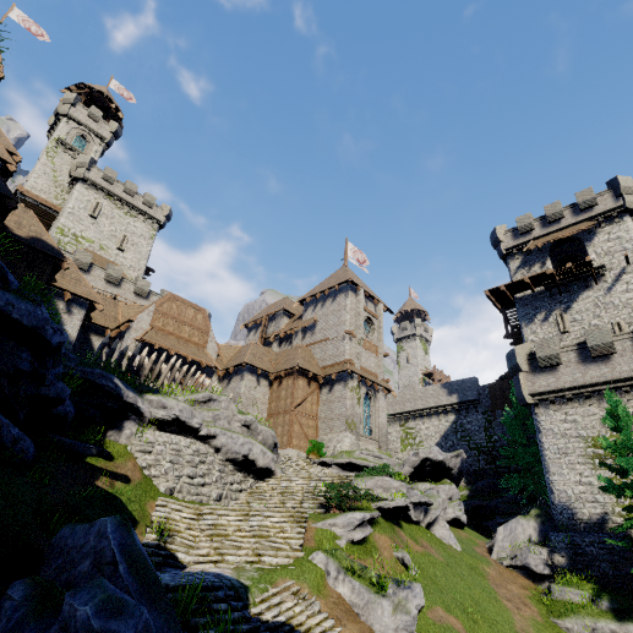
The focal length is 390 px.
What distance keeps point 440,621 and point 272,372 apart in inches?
915

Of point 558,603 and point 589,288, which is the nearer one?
point 558,603

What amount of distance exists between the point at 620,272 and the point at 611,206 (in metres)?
6.11

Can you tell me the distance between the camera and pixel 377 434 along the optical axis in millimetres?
33246

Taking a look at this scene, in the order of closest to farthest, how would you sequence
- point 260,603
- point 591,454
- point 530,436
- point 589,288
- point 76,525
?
point 76,525 → point 260,603 → point 591,454 → point 589,288 → point 530,436

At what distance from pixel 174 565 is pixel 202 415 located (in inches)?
317

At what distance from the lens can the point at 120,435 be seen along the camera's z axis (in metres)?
15.7

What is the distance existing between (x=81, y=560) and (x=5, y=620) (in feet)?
4.40

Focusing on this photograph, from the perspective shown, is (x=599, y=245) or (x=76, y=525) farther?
(x=599, y=245)

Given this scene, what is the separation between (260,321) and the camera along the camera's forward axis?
44.4 metres

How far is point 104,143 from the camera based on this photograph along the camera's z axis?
2186 inches

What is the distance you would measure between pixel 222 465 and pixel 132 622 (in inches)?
549

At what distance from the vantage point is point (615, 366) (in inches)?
874

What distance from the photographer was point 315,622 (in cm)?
998

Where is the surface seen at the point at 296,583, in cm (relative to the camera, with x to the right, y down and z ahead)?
(-55, 785, 1127)

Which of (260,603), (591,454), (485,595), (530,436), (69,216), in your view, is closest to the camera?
(260,603)

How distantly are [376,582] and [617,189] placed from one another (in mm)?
35605

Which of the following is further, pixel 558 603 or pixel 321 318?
pixel 321 318

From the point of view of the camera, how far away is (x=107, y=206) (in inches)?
1971

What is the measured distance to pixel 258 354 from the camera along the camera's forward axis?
34764 millimetres

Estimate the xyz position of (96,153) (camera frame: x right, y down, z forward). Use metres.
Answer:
(-28.50, -21.08, 54.10)

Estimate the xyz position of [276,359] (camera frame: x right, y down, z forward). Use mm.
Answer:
(-3614, 4039, 36371)

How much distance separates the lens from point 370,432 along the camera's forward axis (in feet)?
107
